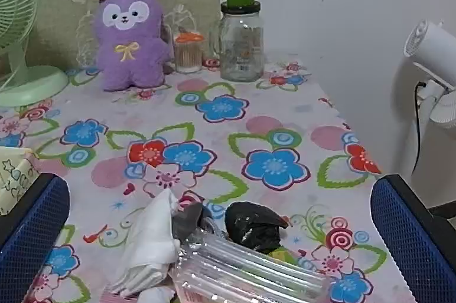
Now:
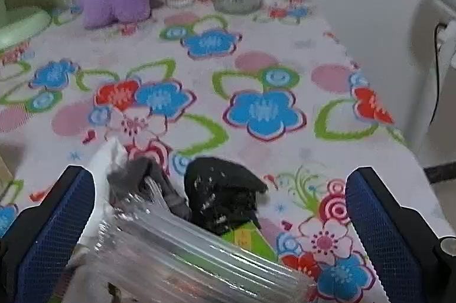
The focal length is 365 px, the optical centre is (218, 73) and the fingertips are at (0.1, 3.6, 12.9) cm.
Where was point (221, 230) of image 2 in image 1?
[262, 252]
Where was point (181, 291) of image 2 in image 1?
[241, 292]
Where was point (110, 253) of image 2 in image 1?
[186, 271]
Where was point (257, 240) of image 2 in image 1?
[289, 258]
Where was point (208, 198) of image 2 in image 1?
[246, 232]
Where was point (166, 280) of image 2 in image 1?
[229, 286]
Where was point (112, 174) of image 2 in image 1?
[175, 216]
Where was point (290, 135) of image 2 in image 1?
[298, 185]
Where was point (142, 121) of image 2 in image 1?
[173, 176]
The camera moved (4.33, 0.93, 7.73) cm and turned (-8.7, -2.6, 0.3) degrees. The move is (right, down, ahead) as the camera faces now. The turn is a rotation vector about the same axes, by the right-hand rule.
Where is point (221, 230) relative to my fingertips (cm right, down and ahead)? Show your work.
Match in image 1: (262, 252)
Lens distortion: too large to triangulate
Depth by eye: about 20.6 cm
Right of the camera: about 0.2 cm
Down from the camera: about 9.5 cm
From the fingertips = (right, down, depth) - fingertips = (0.2, 9.5, 20.6) - (0.1, 3.6, 12.9) = (0.1, 5.9, 7.7) cm
Between the fingers? no
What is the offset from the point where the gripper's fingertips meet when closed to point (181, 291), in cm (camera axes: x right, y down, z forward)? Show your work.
Match in image 1: (241, 292)
Lens distortion: too large to triangulate
Depth by eye: about 14.5 cm
Right of the camera: about -1.7 cm
Down from the camera: about 10.0 cm
From the fingertips = (right, down, depth) - fingertips = (-1.7, 10.0, 14.5) - (0.1, 3.6, 12.9) = (-1.8, 6.4, 1.6) cm
Between the fingers? no
